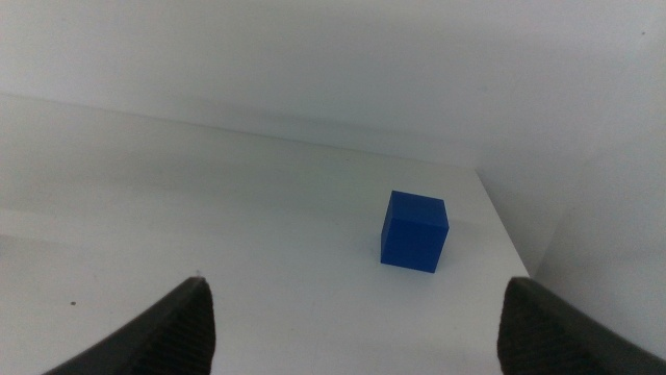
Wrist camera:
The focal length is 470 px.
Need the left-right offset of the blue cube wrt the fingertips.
Right 6.1 cm.
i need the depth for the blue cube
About 39.9 cm.
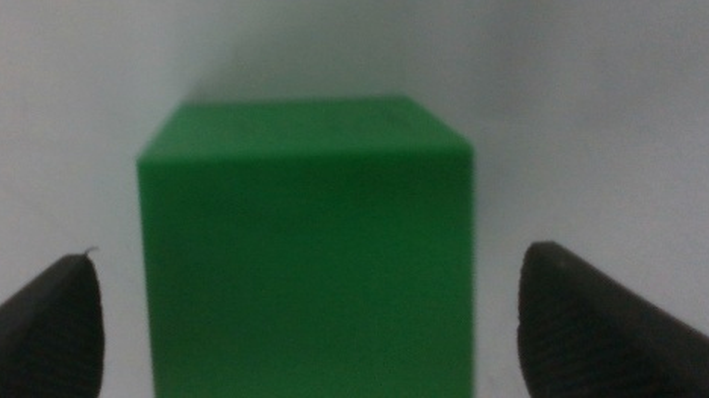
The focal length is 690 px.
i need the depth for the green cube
About 10.8 cm.
